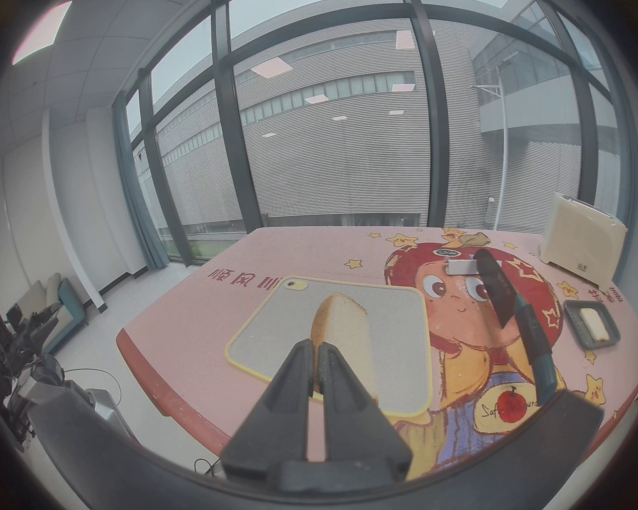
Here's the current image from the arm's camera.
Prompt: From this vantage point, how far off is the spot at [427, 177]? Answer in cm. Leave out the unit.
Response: 104.6

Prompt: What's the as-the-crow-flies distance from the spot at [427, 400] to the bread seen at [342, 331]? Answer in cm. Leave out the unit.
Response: 13.7

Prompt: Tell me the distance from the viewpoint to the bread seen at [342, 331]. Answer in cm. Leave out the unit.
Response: 11.0

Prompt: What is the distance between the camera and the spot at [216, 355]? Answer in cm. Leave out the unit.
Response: 21.5

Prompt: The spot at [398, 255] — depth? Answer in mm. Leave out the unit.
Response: 391

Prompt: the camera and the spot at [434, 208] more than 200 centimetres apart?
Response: No.

